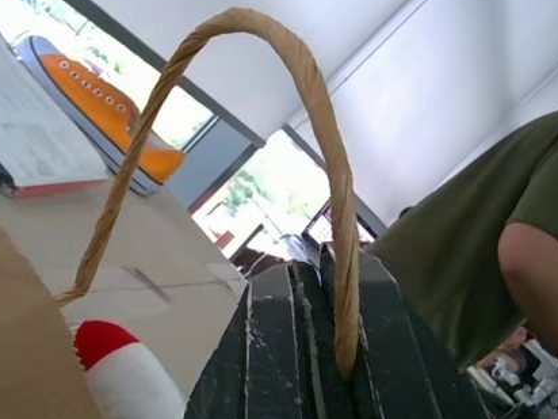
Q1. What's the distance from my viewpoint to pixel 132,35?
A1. About 0.952 meters

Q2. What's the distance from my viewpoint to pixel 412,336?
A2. About 0.065 meters

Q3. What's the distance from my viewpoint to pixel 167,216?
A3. About 0.747 meters

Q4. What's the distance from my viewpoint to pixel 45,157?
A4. About 0.503 meters

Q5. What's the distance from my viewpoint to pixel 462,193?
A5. About 1.015 meters

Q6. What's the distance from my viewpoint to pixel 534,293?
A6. About 0.863 meters

